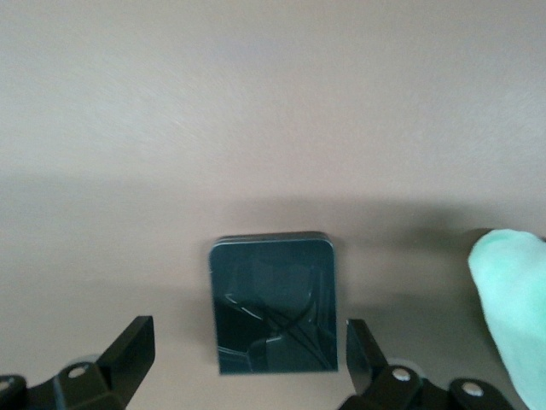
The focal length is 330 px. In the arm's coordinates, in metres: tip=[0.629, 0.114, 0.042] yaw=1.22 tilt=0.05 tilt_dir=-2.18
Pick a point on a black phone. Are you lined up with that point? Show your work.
Black phone: at (273, 302)
Spot straight below the gripper: (259, 300)
Gap right in the picture ≈ 0.008 m
Gap up in the picture ≈ -0.001 m
Picture right, in the arm's axes = (cos(yaw), sin(yaw)) = (cos(1.22), sin(1.22)) = (0.344, 0.939)
Picture up, in the arm's axes = (-sin(yaw), cos(yaw)) = (-0.939, 0.344)
Move = gap right × picture right + gap up × picture up = 0.008 × (0.344, 0.939) + (-0.001) × (-0.939, 0.344) = (0.004, 0.007) m
Target = tip + move = (0.629, 0.114) + (0.004, 0.007) = (0.633, 0.121) m
Distance to move = √(0.004² + 0.007²) = 0.008 m
Lined up (within 0.02 m)? 0.008 < 0.02, so yes
